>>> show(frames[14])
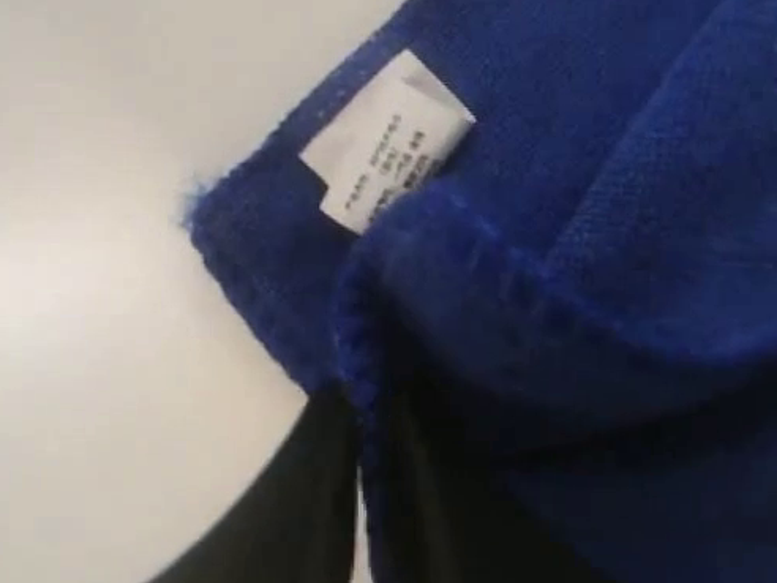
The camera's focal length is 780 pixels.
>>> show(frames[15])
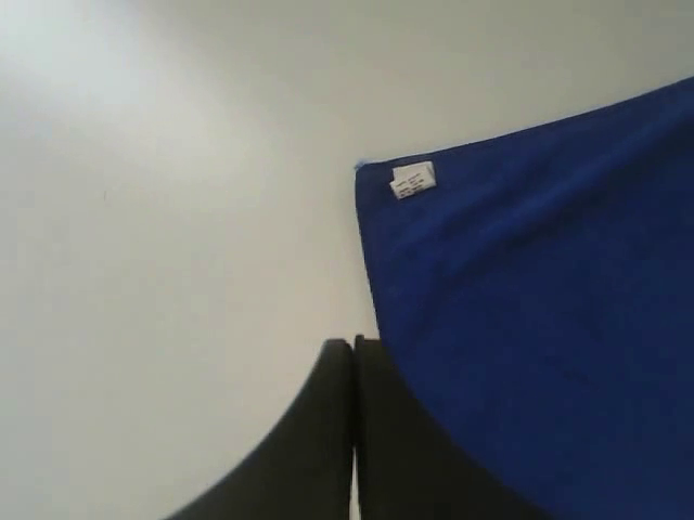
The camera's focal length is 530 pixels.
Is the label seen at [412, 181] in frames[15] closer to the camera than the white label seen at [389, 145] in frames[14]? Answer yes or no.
No
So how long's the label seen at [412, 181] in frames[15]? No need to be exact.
Approx. 3 centimetres
